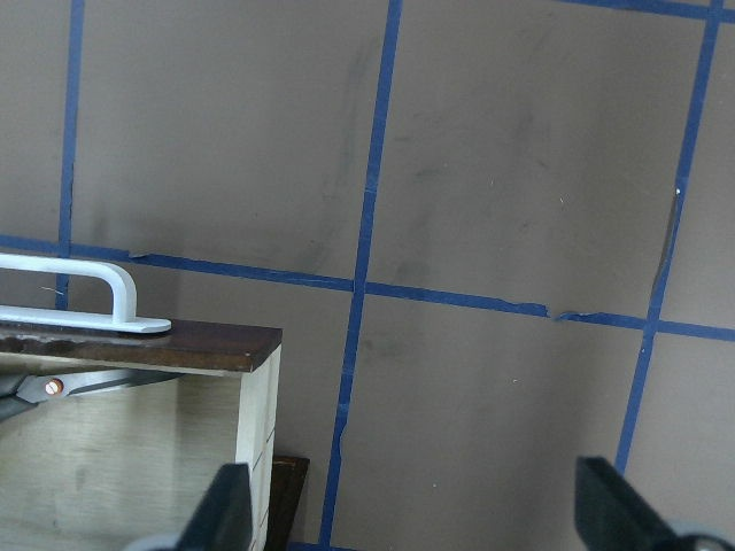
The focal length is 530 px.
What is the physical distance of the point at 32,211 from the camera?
43.4 centimetres

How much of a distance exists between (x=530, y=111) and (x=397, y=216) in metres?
0.13

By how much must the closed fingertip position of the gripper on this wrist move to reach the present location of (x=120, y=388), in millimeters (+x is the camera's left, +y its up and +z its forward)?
(164, -10, 161)

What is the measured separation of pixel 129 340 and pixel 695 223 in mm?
413

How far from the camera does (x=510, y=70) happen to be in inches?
15.99

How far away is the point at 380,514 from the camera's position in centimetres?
46.3

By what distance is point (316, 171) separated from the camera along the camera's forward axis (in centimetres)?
42.2

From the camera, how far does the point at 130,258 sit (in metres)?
0.44

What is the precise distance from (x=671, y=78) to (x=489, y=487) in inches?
14.18

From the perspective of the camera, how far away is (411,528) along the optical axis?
0.46 m

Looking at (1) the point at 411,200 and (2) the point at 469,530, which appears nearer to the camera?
(1) the point at 411,200

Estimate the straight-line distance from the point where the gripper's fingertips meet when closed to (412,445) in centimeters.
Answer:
30.7

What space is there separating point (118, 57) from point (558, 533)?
53.6 centimetres

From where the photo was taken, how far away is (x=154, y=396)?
326mm

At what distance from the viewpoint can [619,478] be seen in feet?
0.43

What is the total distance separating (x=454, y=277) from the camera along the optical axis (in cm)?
43.1

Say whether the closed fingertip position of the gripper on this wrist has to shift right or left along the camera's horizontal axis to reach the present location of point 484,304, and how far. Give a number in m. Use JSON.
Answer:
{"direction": "right", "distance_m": 0.079}

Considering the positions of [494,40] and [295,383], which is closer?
[494,40]

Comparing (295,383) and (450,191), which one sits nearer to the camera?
(450,191)

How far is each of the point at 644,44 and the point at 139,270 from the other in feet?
1.43

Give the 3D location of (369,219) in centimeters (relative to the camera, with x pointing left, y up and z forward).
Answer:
(0.4, 4.2, 42.6)

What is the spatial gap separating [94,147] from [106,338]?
8.94 inches

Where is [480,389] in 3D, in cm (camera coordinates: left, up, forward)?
(-8.9, -9.8, 44.4)

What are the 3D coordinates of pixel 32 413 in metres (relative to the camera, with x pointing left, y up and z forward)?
(0.212, -0.088, 0.328)

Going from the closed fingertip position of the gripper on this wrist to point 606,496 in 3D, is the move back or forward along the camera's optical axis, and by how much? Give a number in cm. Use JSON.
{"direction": "back", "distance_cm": 3.5}
